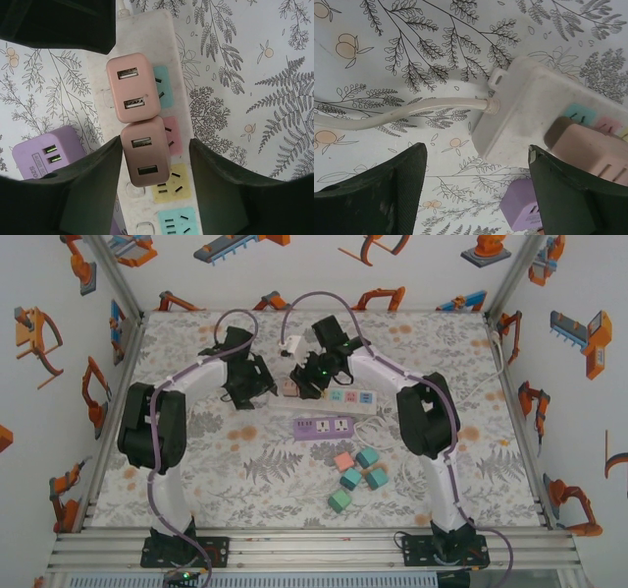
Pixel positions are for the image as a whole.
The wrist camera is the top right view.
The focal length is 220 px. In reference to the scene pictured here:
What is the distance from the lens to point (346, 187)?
0.07 meters

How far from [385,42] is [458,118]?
2.86 inches

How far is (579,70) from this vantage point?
181 millimetres

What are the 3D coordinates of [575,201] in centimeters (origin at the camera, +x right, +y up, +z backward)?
(3.7, -3.0, -7.4)

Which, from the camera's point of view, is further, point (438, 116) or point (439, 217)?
point (439, 217)

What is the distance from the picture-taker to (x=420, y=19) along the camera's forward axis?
123 millimetres

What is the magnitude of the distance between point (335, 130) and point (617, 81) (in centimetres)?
24.1

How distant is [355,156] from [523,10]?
0.502 feet

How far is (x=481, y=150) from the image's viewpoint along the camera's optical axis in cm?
16.0

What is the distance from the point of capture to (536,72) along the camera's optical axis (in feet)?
0.44

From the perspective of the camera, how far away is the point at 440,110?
0.519ft

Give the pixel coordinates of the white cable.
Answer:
(383,117)

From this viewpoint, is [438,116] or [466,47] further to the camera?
[438,116]

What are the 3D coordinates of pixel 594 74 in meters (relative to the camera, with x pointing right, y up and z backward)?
(0.109, 0.038, -0.189)

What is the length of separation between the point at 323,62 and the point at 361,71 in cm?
1.9

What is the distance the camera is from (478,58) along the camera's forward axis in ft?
0.48

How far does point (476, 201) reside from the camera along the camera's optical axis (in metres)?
0.23

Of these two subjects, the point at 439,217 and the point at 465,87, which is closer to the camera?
the point at 465,87
